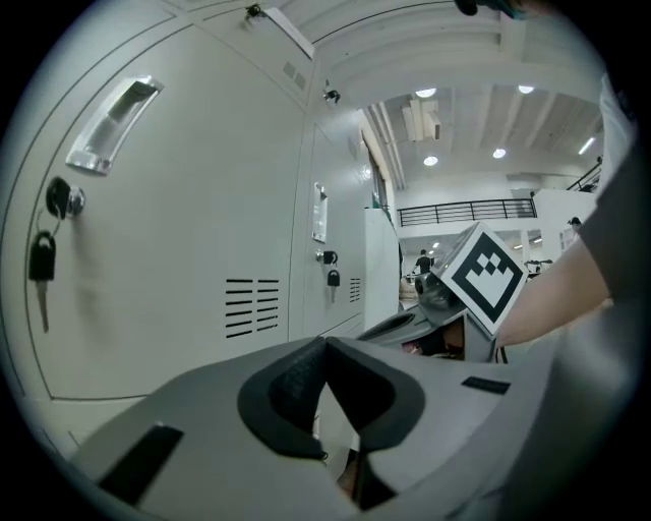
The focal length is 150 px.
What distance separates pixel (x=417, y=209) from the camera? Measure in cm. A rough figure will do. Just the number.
551
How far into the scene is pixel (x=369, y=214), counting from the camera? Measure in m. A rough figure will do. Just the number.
0.49
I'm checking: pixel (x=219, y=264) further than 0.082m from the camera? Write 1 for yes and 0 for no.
1
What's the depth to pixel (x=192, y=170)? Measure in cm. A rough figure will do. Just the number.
10
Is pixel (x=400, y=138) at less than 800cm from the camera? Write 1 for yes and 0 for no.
1
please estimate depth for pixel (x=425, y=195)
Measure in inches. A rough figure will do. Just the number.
209
